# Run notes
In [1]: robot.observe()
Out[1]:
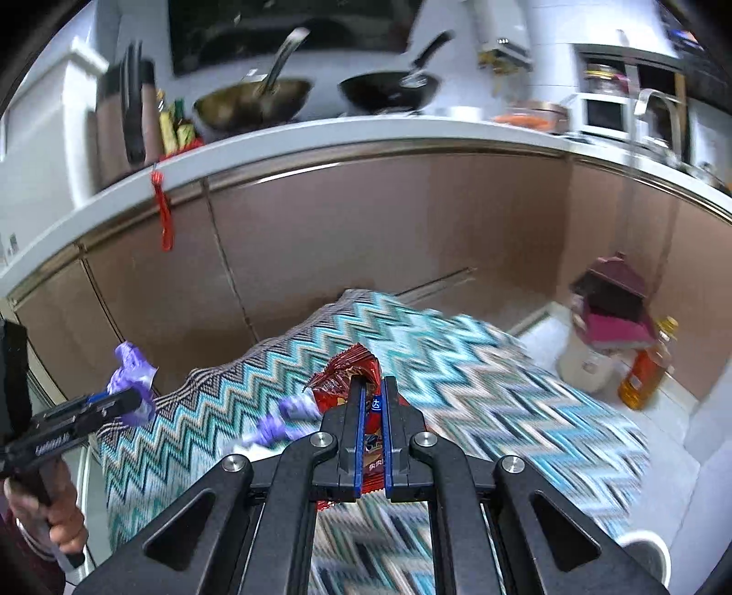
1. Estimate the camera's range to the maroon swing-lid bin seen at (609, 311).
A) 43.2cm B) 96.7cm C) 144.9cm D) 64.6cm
D) 64.6cm
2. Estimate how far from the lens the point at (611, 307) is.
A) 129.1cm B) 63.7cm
B) 63.7cm
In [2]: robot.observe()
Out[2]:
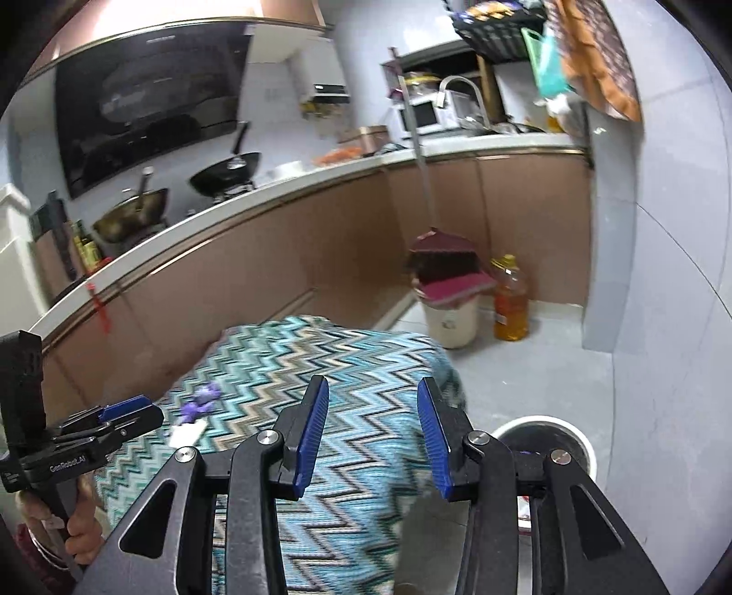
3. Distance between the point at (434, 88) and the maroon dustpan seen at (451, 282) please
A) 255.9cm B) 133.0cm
B) 133.0cm
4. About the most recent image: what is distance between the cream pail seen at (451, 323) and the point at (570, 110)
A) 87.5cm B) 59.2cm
A) 87.5cm
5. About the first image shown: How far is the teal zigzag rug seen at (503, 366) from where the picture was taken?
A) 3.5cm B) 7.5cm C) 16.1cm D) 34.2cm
D) 34.2cm
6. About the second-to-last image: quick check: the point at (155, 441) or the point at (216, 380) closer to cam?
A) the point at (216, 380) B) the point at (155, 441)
B) the point at (155, 441)
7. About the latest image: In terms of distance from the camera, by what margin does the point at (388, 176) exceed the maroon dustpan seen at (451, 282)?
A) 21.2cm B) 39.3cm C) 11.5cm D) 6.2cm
A) 21.2cm
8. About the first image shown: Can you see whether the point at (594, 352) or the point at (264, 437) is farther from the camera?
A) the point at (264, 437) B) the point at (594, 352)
B) the point at (594, 352)
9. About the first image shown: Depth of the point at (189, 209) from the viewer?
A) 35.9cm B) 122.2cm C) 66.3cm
A) 35.9cm
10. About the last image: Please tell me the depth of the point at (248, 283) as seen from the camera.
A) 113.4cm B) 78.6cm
B) 78.6cm
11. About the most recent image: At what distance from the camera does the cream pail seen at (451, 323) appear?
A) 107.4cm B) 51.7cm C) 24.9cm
A) 107.4cm
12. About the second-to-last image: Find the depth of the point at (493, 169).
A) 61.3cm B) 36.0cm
A) 61.3cm
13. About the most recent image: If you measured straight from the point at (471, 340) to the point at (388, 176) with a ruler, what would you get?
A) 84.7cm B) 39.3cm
A) 84.7cm
